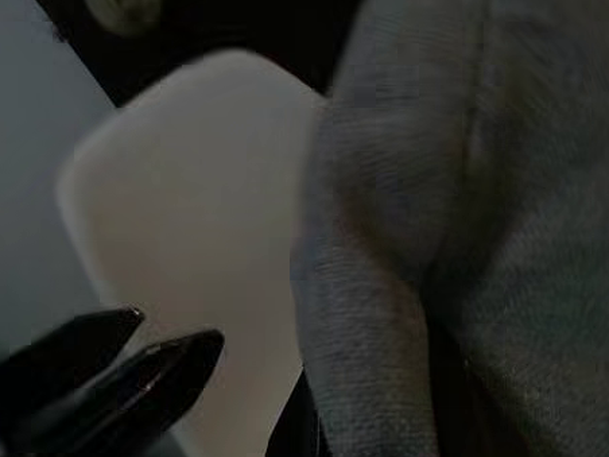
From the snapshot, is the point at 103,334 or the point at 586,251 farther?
the point at 103,334

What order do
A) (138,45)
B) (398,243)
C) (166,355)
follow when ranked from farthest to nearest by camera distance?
(138,45)
(166,355)
(398,243)

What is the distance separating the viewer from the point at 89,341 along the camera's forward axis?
22.4 cm

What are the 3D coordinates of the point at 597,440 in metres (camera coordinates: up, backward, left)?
(-0.035, -0.087, -0.049)

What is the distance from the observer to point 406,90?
0.315 ft

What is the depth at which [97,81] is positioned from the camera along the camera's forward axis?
54.4 cm

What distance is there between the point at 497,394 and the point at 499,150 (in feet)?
0.141

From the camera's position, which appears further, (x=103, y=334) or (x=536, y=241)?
(x=103, y=334)

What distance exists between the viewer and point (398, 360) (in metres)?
0.069

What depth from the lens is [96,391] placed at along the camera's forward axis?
0.189 metres

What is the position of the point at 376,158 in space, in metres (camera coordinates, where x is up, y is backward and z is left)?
(0.012, -0.092, -0.012)

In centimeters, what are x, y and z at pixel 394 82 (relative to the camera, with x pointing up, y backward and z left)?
(2.6, -9.7, -1.6)

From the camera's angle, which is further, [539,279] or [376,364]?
[539,279]

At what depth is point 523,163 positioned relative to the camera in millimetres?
97

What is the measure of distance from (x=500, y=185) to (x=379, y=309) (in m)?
0.039

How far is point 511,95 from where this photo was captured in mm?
97

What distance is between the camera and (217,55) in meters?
0.506

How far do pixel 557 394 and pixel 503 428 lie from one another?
25 millimetres

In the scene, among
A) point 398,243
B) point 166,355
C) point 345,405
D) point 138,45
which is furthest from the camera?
point 138,45

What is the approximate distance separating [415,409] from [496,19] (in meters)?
0.072

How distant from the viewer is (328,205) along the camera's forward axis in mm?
89

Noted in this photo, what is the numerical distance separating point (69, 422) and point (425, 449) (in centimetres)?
15.4

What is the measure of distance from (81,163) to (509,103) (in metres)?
0.429
